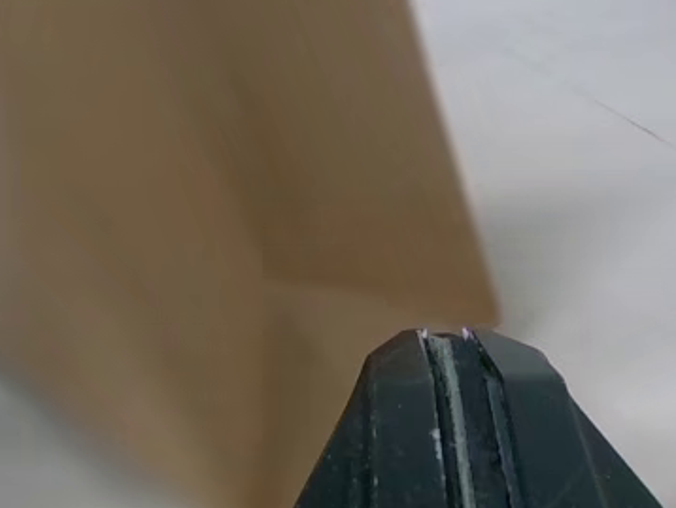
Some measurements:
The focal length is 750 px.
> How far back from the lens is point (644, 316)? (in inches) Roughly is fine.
9 in
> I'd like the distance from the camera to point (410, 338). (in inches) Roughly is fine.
3 in
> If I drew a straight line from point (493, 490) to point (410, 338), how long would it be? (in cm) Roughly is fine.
2 cm
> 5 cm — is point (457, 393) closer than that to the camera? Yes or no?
no
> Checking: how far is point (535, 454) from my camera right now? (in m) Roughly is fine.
0.06 m
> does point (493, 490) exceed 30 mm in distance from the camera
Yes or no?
yes
